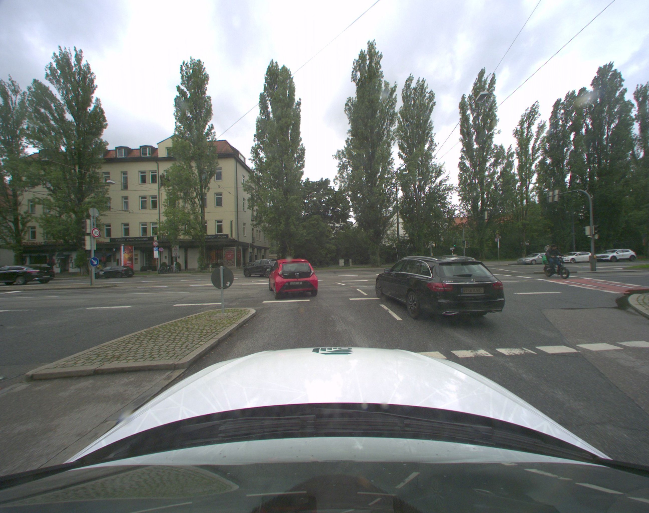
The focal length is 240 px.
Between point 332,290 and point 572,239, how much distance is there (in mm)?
47178

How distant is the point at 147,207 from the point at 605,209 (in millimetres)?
73420

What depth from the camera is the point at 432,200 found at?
34938 mm

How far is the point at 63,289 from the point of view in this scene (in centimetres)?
1433

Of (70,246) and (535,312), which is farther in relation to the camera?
(70,246)

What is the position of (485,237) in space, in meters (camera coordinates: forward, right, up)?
(37.16, 23.95, 2.66)

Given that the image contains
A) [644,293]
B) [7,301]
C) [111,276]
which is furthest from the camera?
[111,276]

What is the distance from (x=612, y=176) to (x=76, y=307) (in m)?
61.7

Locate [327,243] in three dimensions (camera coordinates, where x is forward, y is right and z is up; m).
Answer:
(41.87, -0.19, 2.04)

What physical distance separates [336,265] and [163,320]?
105ft

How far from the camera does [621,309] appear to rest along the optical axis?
19.8 ft

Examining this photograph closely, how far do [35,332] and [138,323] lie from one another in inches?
82.4

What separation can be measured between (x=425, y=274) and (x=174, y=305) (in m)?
8.18

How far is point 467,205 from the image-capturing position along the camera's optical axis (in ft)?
134

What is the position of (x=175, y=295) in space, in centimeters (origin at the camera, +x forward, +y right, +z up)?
(1073, -680, -177)

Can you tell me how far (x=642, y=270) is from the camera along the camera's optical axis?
15063 millimetres

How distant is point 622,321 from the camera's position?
5.13 metres

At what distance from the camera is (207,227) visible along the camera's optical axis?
3853cm

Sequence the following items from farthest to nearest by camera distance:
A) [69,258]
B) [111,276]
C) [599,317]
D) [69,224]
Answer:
[69,258] → [69,224] → [111,276] → [599,317]

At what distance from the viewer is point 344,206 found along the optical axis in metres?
50.6

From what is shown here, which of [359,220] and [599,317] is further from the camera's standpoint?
[359,220]

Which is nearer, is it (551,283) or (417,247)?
(551,283)

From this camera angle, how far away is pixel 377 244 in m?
31.6
